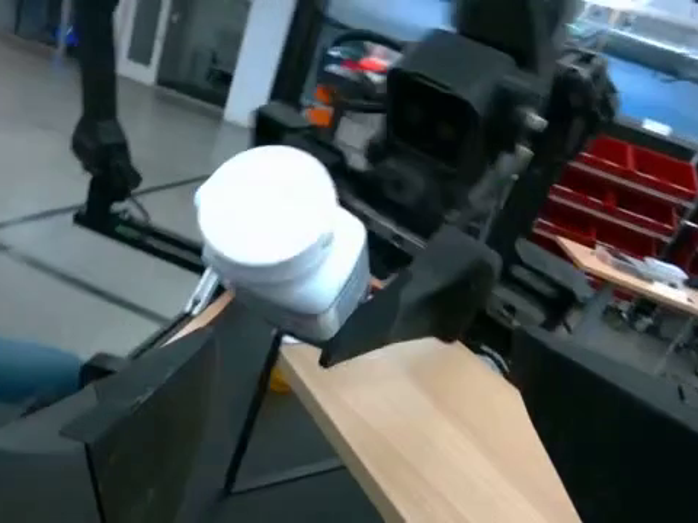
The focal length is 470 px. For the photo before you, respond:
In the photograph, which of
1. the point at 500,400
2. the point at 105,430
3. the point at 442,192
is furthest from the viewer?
the point at 500,400

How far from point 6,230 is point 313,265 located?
8.892 ft

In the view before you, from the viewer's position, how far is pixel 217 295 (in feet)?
2.22

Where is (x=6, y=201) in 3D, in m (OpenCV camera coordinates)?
(-1.894, -0.334, 2.473)

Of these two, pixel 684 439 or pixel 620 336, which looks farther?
pixel 620 336

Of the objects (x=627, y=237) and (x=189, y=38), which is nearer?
(x=627, y=237)

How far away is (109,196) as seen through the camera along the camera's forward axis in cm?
70.9

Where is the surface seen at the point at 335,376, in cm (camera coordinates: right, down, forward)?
(-1.0, 8.0, 32.6)

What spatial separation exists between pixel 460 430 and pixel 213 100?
5557mm

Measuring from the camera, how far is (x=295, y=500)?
1.313ft

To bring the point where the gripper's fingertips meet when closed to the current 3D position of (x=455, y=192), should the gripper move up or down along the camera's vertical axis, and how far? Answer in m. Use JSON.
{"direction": "up", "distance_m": 0.052}

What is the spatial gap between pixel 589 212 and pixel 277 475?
13.536ft

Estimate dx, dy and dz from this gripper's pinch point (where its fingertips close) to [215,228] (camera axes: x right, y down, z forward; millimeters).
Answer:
(-40, -28, 19)

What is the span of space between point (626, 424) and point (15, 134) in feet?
14.58

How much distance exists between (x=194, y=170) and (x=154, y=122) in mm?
1504

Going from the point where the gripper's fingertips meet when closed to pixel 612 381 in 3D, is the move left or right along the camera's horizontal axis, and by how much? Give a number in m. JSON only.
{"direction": "right", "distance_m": 0.039}

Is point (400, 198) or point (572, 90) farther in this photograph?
point (572, 90)

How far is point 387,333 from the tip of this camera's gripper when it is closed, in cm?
8.3

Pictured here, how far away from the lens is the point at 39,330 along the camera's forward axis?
168.5 centimetres

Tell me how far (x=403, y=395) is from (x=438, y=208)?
16.0cm

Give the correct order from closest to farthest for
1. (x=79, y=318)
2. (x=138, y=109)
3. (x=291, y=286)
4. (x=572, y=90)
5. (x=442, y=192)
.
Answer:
(x=291, y=286)
(x=442, y=192)
(x=572, y=90)
(x=79, y=318)
(x=138, y=109)

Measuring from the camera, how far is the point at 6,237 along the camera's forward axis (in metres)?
2.18

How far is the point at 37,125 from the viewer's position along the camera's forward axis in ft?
12.65

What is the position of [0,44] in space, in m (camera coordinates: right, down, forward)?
(-3.805, -2.378, 4.882)

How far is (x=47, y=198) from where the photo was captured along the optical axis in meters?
2.69

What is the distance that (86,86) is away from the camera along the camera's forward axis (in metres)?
0.62

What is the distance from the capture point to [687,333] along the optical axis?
301.1 cm
